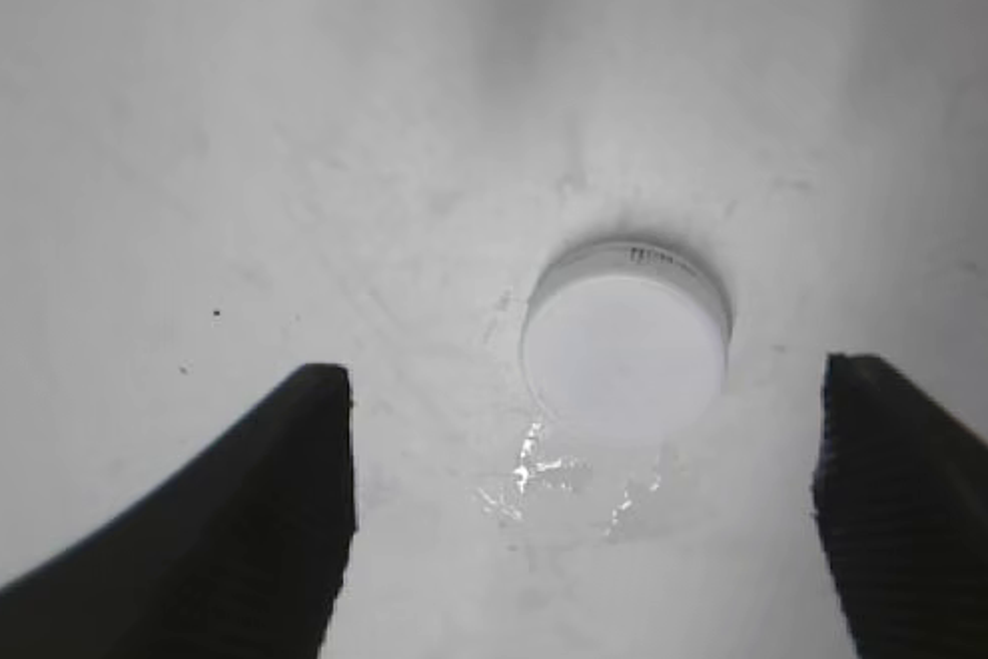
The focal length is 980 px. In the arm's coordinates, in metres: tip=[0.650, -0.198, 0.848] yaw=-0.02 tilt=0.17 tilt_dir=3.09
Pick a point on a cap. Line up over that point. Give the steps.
Cap: pixel (583, 376)
Going straight down, the gripper lands at: (642, 220)
Error right in the picture ~ -0.009 m
Error up in the picture ~ -0.027 m
Picture right, in the arm's axes = (cos(yaw), sin(yaw)) = (cos(-0.02), sin(-0.02)) = (1.000, -0.020)
Picture up, in the arm's axes = (-sin(yaw), cos(yaw)) = (0.020, 1.000)
Move = error right * picture right + error up * picture up = -0.009 * (1.000, -0.020) + (-0.027) * (0.020, 1.000) = (-0.010, -0.027) m
Target = tip + move = (0.650, -0.198) + (-0.010, -0.027) = (0.640, -0.225) m
Distance to move = sqrt((-0.010)**2 + (-0.027)**2) = 0.029 m
Lined up to begin with (within 0.02 m)? 0.029 >= 0.02, so no
